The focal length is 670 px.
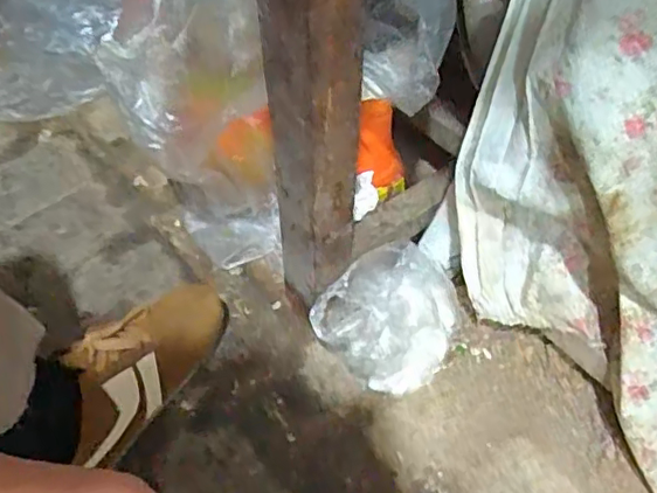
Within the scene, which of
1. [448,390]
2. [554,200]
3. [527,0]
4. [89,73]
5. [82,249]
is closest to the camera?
[527,0]

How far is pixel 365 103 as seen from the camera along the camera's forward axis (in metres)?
0.615

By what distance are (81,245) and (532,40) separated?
0.603 meters

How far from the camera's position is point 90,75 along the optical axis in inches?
37.82

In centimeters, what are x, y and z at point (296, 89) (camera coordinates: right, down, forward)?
(-2.3, -11.4, 48.2)

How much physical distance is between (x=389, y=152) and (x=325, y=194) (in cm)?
16.8

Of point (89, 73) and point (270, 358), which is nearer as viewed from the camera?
point (270, 358)

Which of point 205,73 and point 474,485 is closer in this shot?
point 205,73

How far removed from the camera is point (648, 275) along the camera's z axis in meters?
0.520

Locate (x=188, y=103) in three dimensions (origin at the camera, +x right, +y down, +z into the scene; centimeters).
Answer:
(-12.6, -12.9, 60.2)

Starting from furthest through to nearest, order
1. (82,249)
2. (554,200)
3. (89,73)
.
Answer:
1. (89,73)
2. (82,249)
3. (554,200)

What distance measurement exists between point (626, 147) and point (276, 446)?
43.3 cm

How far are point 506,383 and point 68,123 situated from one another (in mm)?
676

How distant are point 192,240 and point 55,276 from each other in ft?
0.551

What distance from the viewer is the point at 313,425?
2.241ft

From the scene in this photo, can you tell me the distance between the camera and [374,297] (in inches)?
25.68

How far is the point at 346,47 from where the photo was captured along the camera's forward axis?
0.449m

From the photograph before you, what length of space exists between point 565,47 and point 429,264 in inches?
11.78

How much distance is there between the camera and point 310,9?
421mm

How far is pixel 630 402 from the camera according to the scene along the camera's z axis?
59.1 centimetres

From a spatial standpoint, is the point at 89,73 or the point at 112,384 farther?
the point at 89,73

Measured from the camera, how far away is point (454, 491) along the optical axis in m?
0.643

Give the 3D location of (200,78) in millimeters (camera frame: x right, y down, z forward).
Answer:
(-112, -147, 584)
